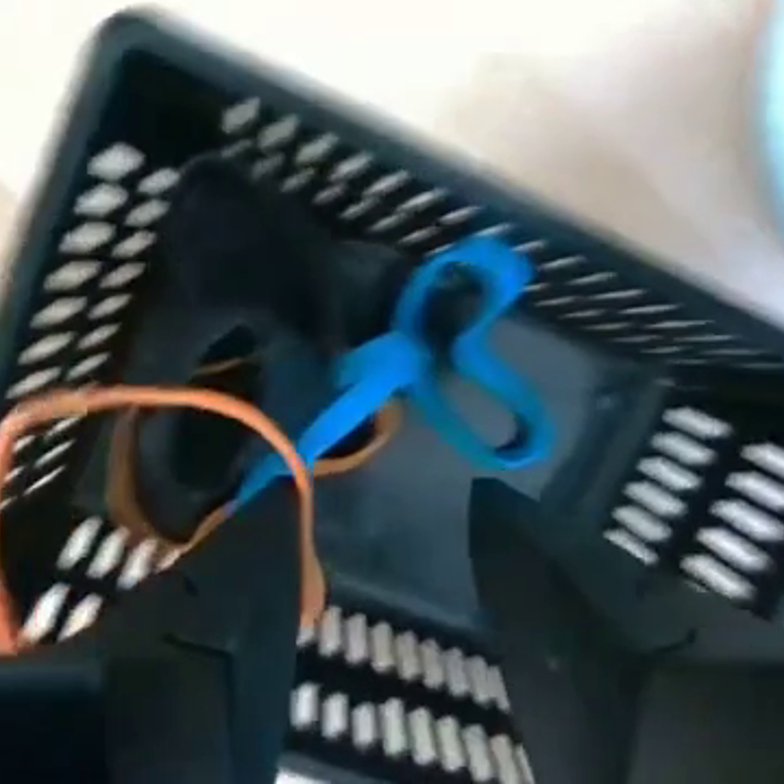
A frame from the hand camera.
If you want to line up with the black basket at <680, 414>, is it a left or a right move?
right
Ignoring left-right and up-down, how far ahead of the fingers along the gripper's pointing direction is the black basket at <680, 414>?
6.1 cm
